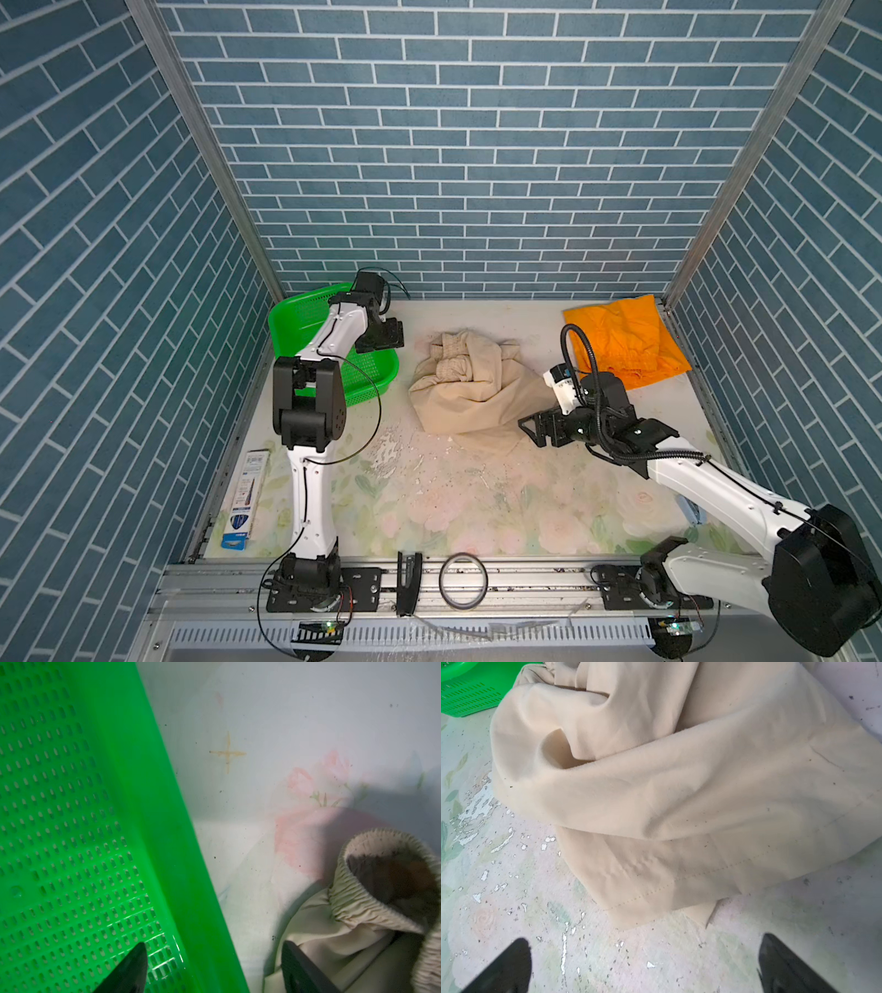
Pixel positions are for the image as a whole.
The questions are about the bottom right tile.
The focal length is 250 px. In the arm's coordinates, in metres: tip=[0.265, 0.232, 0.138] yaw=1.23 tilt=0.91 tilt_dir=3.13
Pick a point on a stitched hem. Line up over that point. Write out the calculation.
Stitched hem: pixel (663, 892)
Where the gripper would land: (698, 927)
Gap right in the picture: about -0.022 m
Gap up in the picture: about 0.024 m
Picture right, in the arm's axes = (cos(yaw), sin(yaw)) = (cos(1.23), sin(1.23)) = (0.334, 0.942)
Picture up, in the arm's axes = (-sin(yaw), cos(yaw)) = (-0.942, 0.334)
Move = gap right * picture right + gap up * picture up = -0.022 * (0.334, 0.942) + 0.024 * (-0.942, 0.334) = (-0.030, -0.013) m
New position = tip + move = (0.265, 0.232) + (-0.030, -0.013) = (0.235, 0.219) m
Length of the move = sqrt((-0.030)^2 + (-0.013)^2) = 0.033 m
Already lined up (within 0.02 m)? 0.033 >= 0.02, so no
